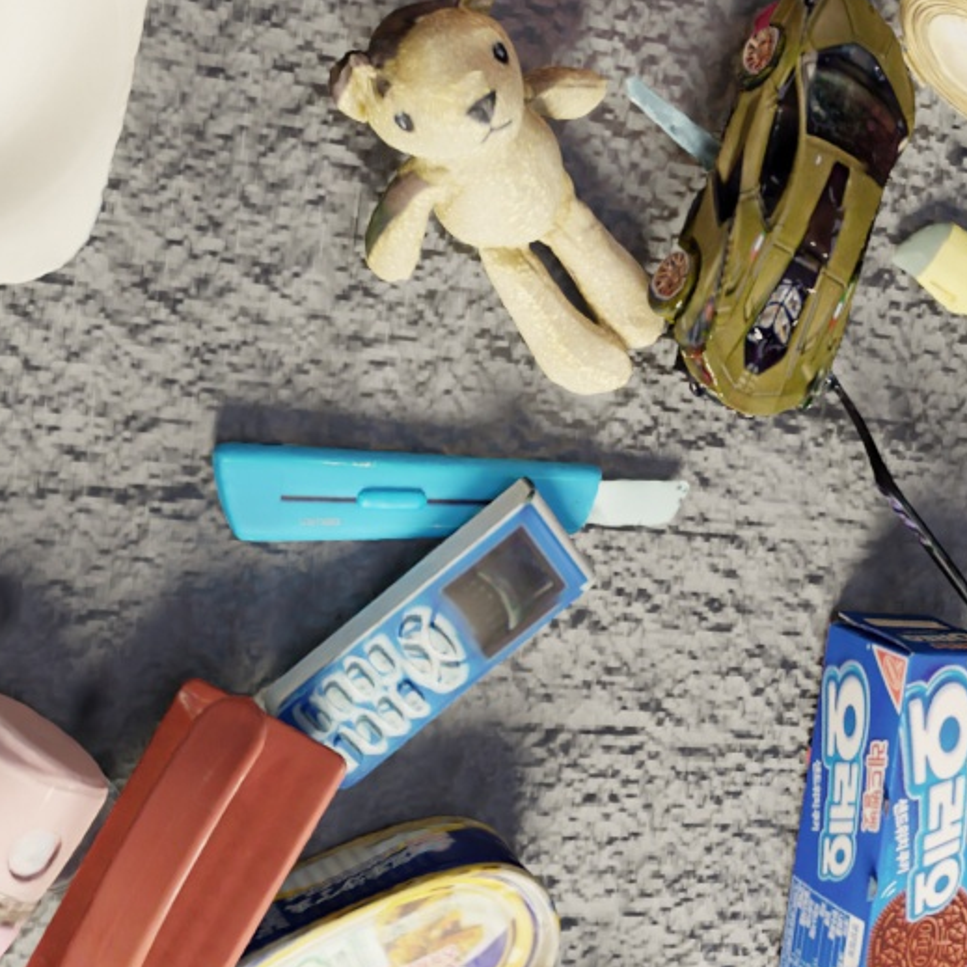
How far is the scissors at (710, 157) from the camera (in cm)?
62.2
